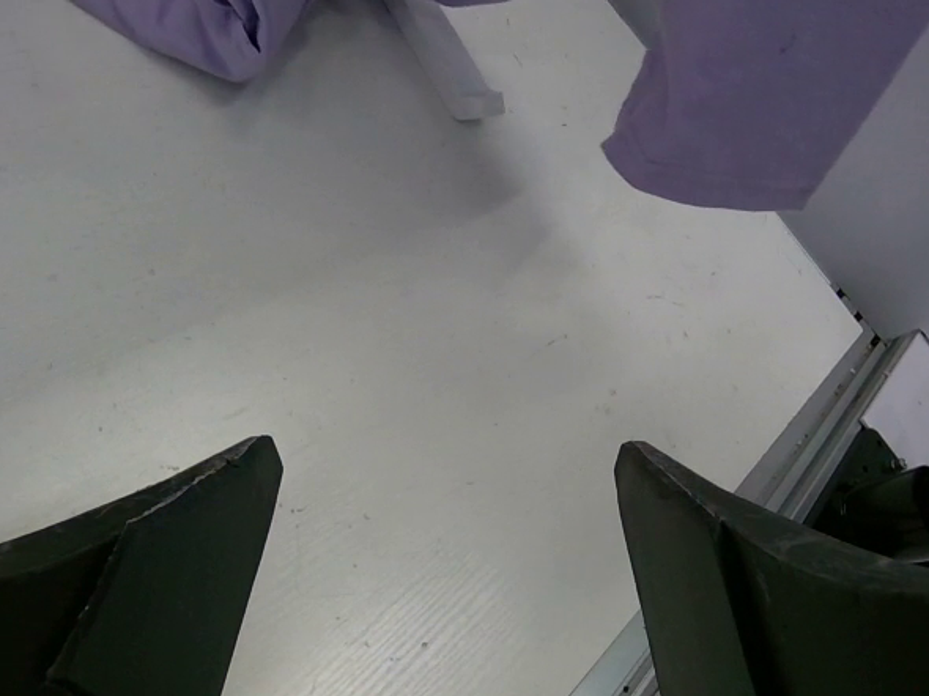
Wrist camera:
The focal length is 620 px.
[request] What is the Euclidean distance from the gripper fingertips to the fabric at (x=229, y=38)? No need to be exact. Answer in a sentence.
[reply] The gap between the jaw tips and the fabric at (x=229, y=38) is about 30 centimeters.
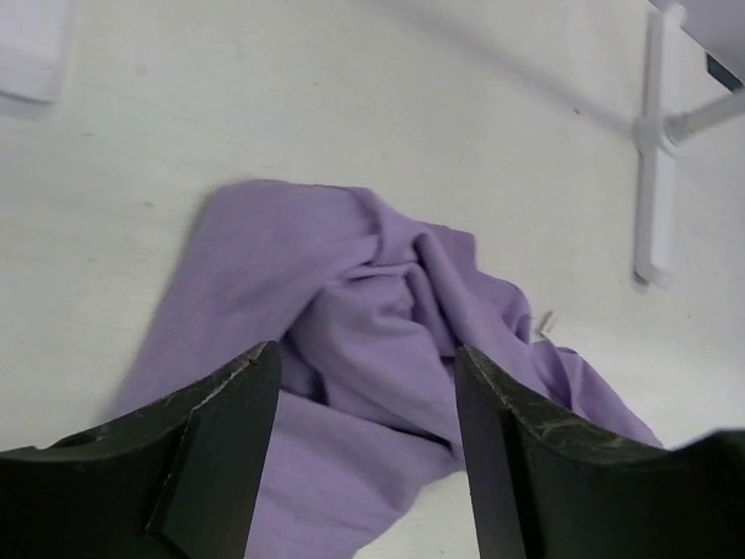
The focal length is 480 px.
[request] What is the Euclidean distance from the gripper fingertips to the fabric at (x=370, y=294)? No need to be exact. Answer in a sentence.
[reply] The gap between the jaw tips and the fabric is about 14 centimeters.
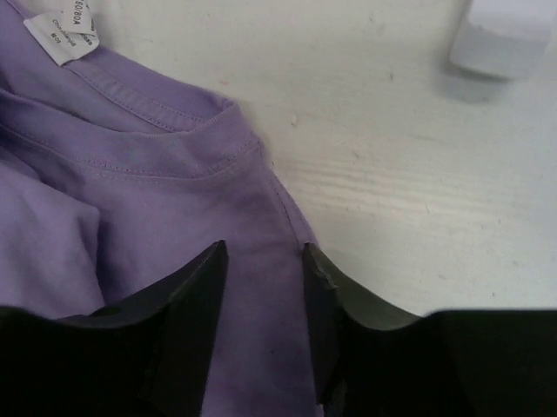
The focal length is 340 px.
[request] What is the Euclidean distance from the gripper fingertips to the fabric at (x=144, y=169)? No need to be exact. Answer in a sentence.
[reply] The gap between the jaw tips and the fabric at (x=144, y=169) is about 7 centimeters.
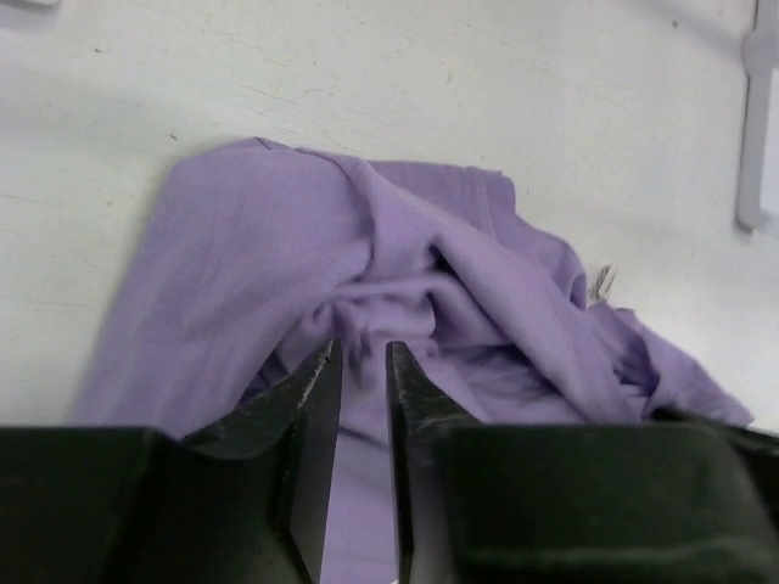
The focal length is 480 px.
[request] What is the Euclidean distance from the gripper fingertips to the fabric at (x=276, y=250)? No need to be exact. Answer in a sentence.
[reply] The gap between the jaw tips and the fabric is about 8 centimeters.
